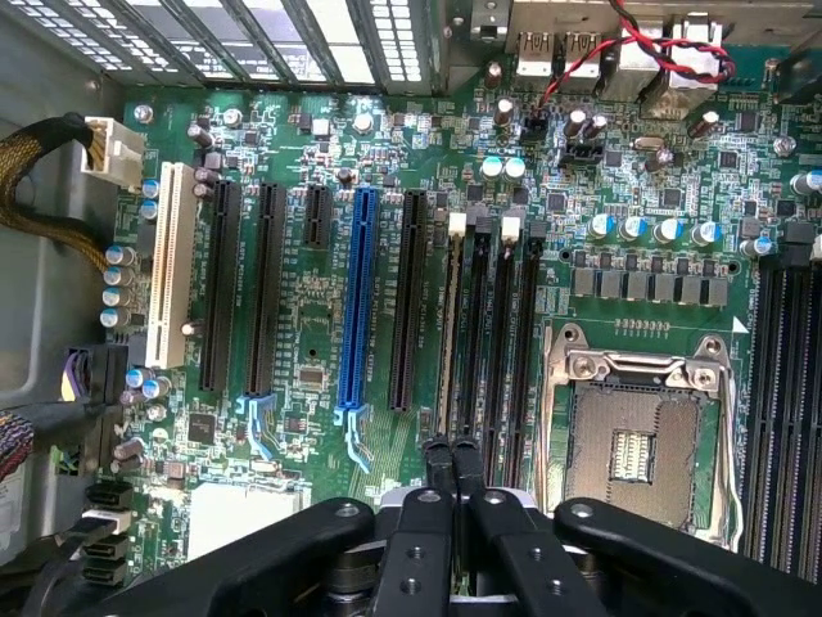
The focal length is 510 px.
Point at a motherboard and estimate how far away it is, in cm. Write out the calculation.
Pixel: (352, 277)
Edge pixels: (108, 325), (762, 299)
Size in pixels = √((762 - 108)² + (325 - 299)²) = 655 px
True size ≈ 27.1 cm
Distance = focal length × true size / size in pixels = 510 × 27.1 / 655 = 21.1 cm
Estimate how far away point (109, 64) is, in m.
0.207
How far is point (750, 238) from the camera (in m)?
0.200
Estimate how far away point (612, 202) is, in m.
0.205
